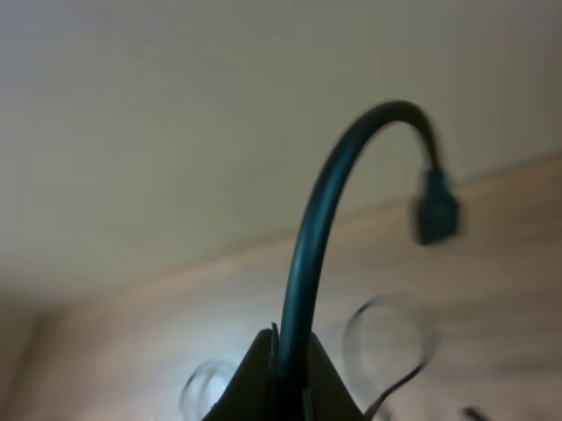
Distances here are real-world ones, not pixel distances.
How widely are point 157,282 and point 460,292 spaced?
0.628 m

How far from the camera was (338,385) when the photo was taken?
65mm

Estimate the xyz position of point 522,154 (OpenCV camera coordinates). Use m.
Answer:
(0.354, -0.081, 0.544)

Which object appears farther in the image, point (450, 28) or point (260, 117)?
point (260, 117)

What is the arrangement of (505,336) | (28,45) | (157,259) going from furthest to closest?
(157,259)
(505,336)
(28,45)

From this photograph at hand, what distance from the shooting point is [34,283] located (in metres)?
0.968

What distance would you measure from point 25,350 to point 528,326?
1.125m

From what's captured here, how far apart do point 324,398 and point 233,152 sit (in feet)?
1.693

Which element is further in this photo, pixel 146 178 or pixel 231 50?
pixel 146 178

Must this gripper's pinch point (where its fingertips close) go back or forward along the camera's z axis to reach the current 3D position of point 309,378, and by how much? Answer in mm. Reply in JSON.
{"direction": "back", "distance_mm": 27}

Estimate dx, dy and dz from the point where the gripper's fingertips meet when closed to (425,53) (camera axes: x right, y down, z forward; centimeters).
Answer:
(15.8, -20.9, 31.9)

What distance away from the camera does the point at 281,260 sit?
0.701 m

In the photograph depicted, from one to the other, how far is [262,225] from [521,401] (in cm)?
47.0

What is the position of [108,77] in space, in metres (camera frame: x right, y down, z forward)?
(-0.205, -0.158, 0.451)

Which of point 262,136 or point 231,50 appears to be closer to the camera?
point 231,50

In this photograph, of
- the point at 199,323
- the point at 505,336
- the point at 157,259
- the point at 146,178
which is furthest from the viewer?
the point at 157,259

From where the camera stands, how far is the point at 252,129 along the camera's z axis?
20.33 inches

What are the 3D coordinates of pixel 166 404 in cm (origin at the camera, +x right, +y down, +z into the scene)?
(-20.3, 34.4, 67.5)

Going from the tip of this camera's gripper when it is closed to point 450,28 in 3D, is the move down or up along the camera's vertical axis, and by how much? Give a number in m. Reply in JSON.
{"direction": "up", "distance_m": 0.225}

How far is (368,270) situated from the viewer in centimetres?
59.7

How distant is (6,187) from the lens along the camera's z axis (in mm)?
638

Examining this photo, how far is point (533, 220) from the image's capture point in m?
0.504

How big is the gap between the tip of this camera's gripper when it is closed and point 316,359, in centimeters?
2.2

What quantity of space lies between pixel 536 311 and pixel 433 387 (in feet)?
0.514

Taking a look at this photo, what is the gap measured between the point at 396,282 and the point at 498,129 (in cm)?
25.6

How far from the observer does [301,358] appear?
75mm

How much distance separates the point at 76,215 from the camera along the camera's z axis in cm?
70.3
